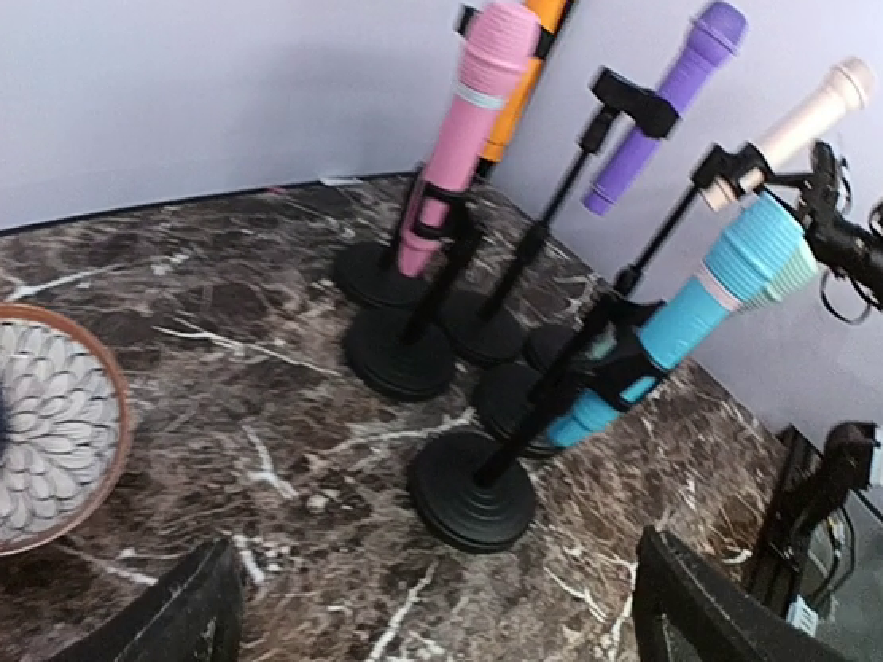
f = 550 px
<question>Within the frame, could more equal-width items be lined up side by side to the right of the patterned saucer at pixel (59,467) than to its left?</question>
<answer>yes</answer>
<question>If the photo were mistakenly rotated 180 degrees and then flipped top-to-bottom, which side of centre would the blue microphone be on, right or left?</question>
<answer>left</answer>
